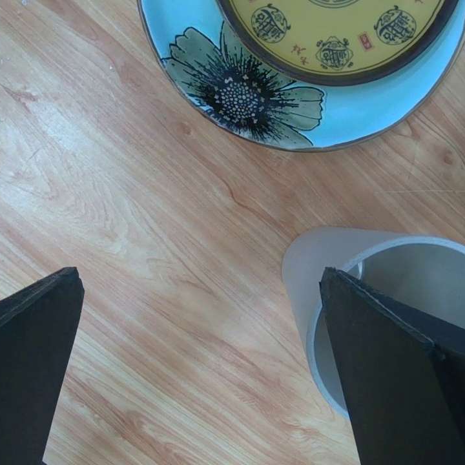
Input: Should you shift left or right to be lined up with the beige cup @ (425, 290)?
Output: right
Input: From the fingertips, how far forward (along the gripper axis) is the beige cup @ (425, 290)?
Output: 0.033 m
